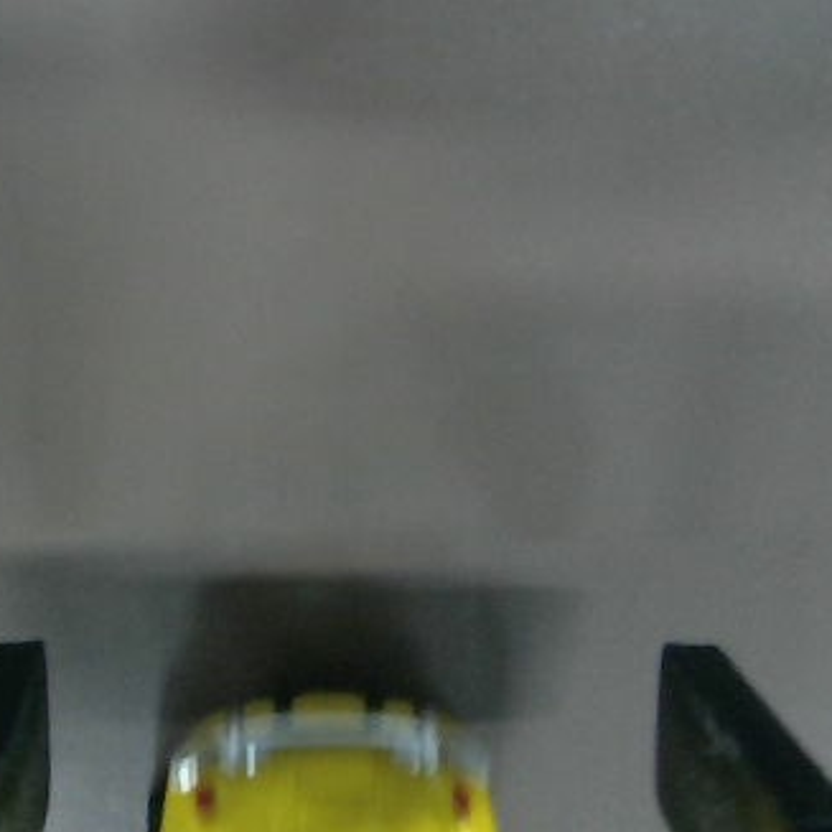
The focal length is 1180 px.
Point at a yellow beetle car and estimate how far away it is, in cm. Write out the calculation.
Location: (324, 784)
Edge pixels: (166, 783), (487, 783)
Size in pixels = 487 - 166 = 321 px
Real size: about 4.5 cm
Distance from the camera = focal length * real size / size in pixels = 1180 * 4.5 / 321 = 16.5 cm
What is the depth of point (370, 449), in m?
0.161
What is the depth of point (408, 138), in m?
0.146
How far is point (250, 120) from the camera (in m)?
0.145
